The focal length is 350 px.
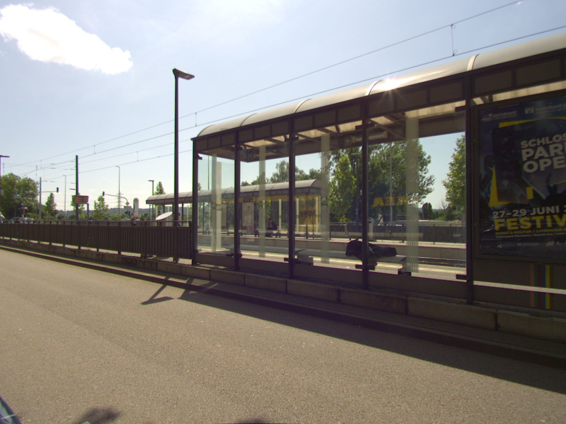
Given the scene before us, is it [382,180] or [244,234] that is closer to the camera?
[244,234]

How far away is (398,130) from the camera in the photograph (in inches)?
275

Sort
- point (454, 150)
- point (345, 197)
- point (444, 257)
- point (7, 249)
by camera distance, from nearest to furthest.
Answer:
point (444, 257)
point (7, 249)
point (454, 150)
point (345, 197)

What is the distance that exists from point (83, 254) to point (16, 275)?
87.8 inches

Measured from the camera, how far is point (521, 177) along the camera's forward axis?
4.22 m

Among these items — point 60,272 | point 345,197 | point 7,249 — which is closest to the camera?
point 60,272

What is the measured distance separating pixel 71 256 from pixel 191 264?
607 cm

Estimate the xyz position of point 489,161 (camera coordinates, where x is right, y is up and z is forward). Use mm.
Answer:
(2463, 588, 4404)

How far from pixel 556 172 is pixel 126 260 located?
913 cm

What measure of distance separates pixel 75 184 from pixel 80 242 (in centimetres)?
3499

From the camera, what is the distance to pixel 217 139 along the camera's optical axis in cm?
743

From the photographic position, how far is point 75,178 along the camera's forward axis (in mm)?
41065

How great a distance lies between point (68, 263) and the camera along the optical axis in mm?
10551

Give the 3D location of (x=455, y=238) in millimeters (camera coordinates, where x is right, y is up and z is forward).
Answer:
(7695, -1149, 16395)

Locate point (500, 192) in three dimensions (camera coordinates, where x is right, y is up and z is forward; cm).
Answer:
(255, 22, 435)

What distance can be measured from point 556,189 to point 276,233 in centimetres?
1824

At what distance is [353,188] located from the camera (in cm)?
4016

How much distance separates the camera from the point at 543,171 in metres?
4.10

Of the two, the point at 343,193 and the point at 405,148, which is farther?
the point at 343,193

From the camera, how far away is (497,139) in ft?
14.4

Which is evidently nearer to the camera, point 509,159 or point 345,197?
point 509,159

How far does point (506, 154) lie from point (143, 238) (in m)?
7.98

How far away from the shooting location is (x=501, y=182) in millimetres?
4290
